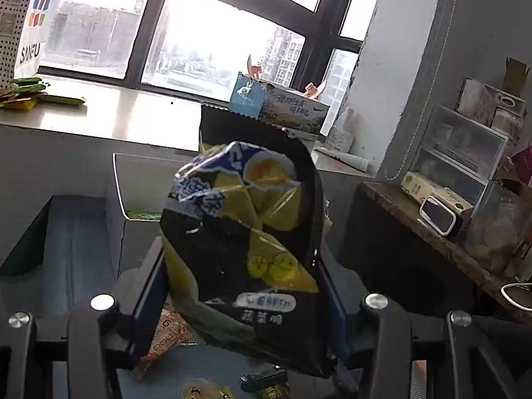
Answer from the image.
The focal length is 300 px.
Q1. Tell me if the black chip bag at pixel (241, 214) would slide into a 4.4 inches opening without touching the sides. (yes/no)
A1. Yes

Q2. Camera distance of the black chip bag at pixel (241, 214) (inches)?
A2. The camera is 3.7 inches from the black chip bag at pixel (241, 214).

